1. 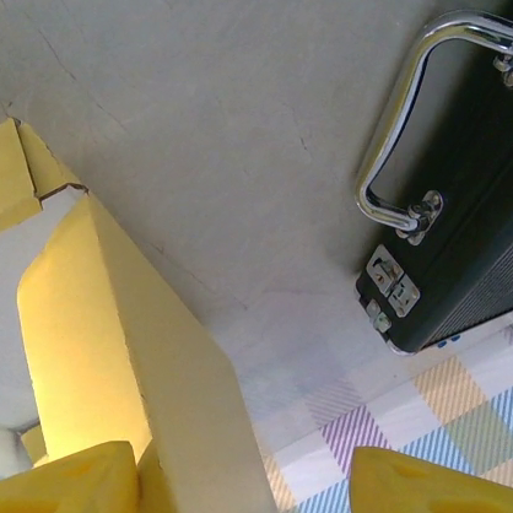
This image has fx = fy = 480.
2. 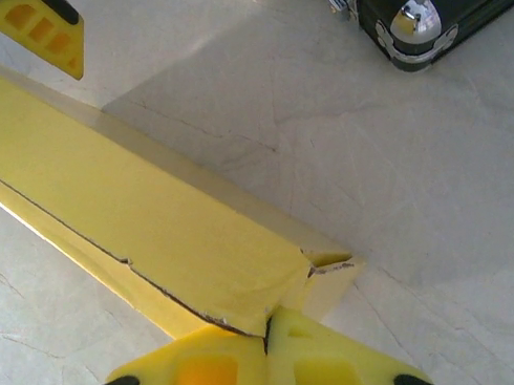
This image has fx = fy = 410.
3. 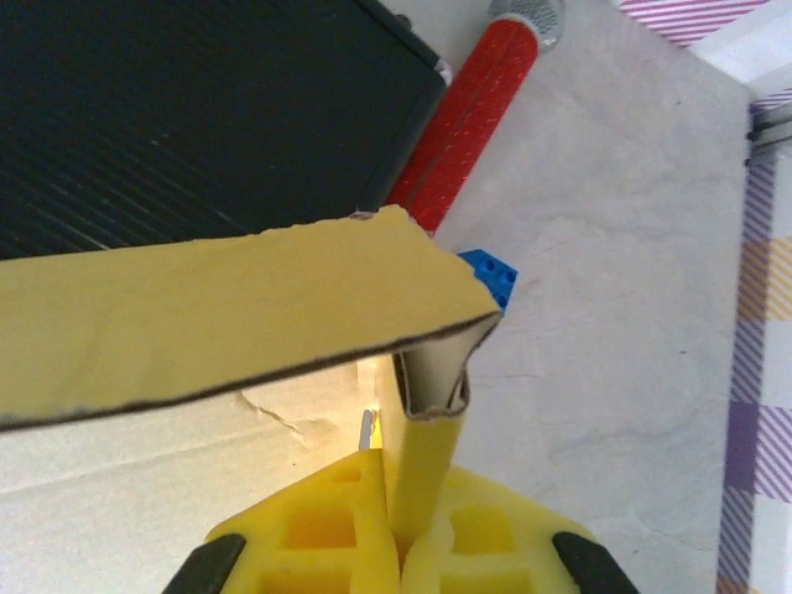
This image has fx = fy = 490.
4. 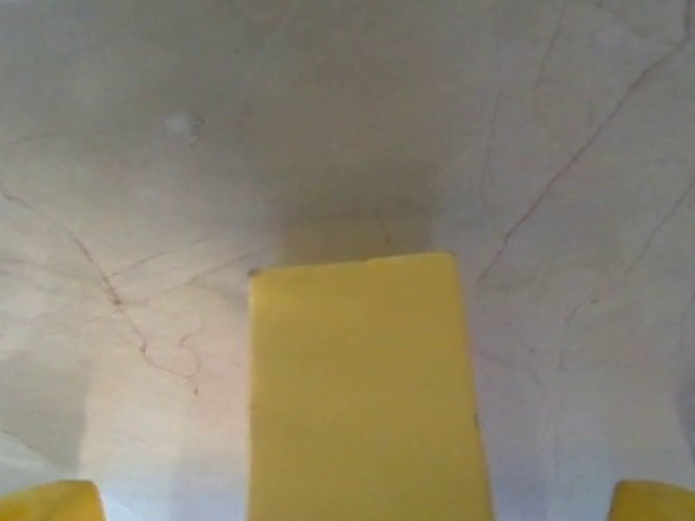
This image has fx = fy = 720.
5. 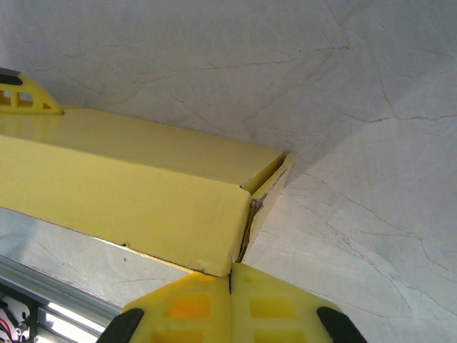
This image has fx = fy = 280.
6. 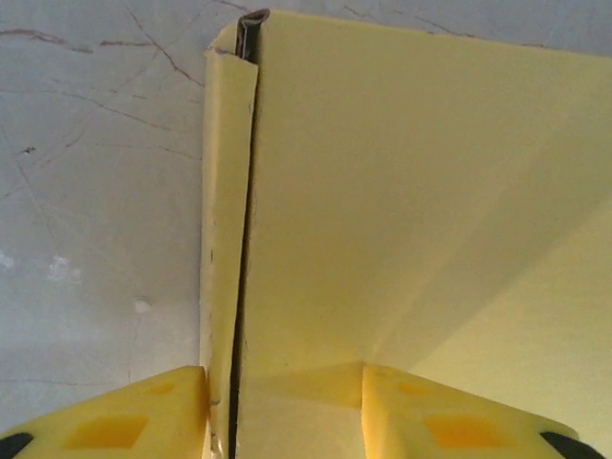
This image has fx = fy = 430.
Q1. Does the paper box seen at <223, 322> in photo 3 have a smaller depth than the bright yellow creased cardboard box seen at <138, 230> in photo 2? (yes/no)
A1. Yes.

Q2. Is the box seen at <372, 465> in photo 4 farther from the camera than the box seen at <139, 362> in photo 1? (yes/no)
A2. No.

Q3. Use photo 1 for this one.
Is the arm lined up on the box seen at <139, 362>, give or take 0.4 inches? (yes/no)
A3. No.

